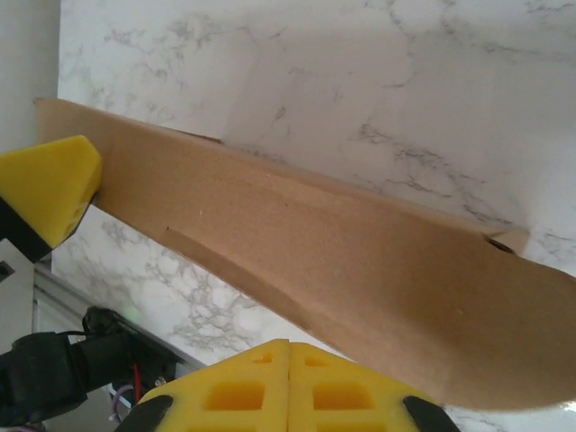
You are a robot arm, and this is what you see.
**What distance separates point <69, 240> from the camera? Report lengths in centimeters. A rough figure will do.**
58cm

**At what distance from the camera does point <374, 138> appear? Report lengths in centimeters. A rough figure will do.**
28cm

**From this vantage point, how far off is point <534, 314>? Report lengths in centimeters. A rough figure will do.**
9cm

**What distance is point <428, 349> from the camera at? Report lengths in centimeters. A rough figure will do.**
10cm

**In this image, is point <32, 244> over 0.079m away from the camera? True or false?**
true

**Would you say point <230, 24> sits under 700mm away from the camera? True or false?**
true

